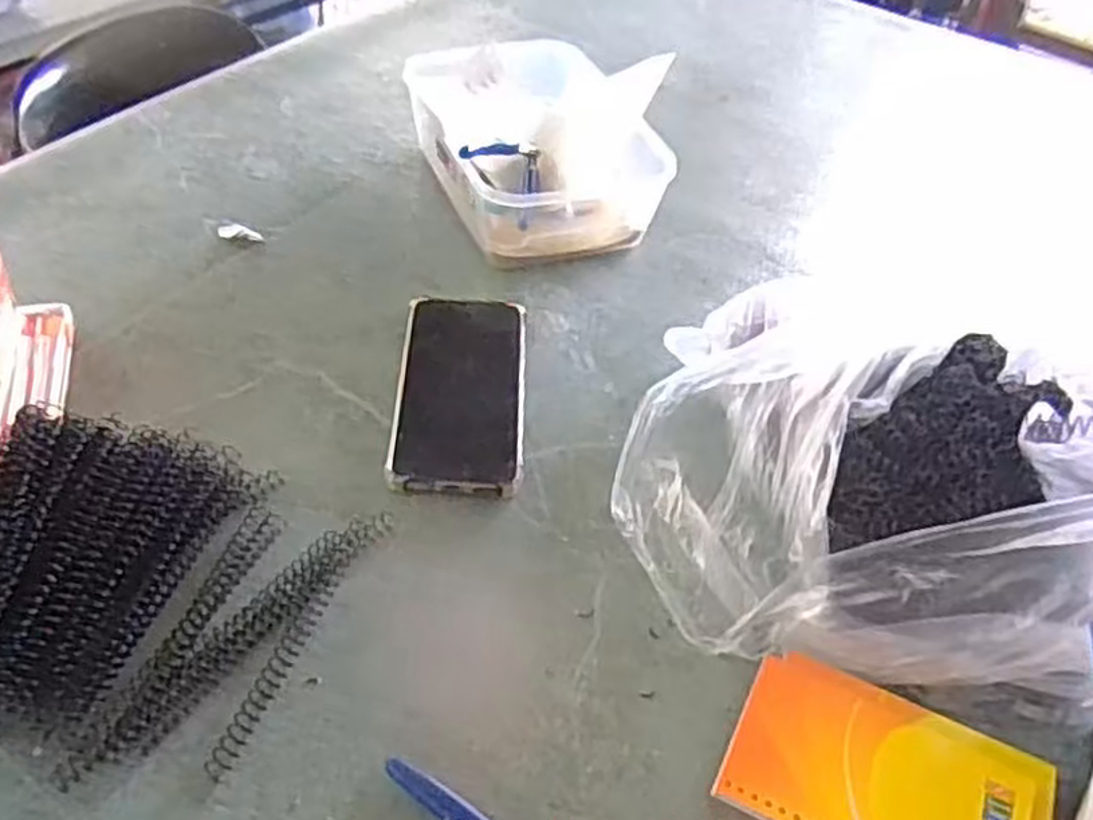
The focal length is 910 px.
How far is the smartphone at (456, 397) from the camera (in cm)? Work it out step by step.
Opposite edges: (457, 299), (457, 493)
Real span across the view ≈ 12.5 cm
Apparent span = 493 − 299 = 194 px
Distance from the camera = focal length × real span / apparent span = 910 × 12.5 / 194 = 58.6 cm
